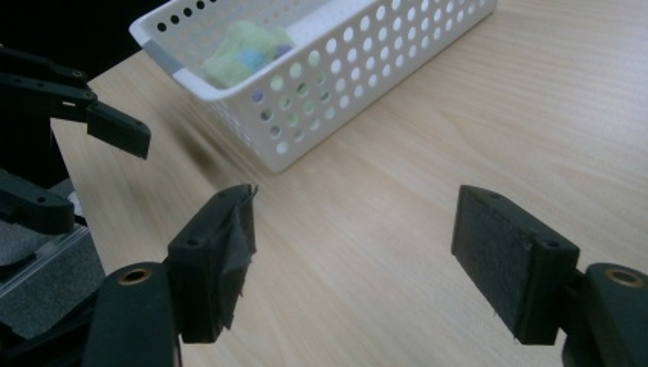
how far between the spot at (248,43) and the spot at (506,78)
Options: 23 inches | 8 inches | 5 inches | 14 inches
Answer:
8 inches
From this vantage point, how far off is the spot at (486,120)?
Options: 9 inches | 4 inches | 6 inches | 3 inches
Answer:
9 inches
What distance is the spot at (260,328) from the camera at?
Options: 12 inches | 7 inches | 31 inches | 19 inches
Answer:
7 inches
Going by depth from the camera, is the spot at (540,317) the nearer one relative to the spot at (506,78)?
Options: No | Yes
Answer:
Yes
